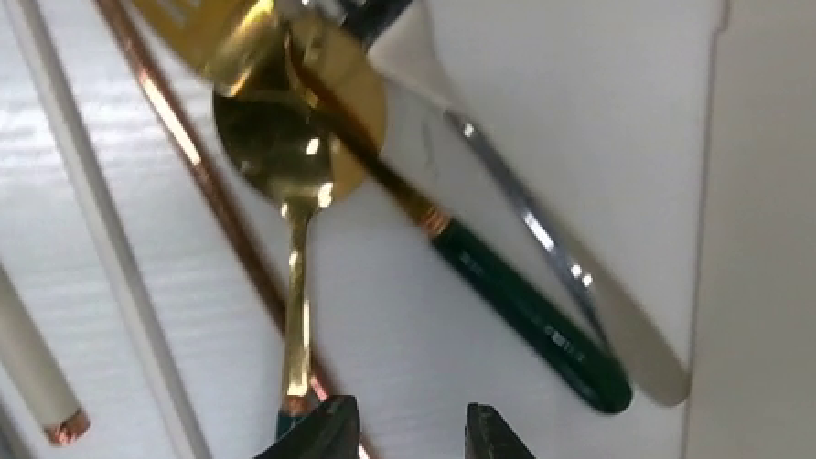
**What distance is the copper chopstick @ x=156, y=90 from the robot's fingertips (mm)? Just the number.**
100

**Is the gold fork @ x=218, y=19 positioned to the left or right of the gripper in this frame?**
left

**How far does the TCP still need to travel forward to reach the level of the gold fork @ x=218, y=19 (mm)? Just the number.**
74

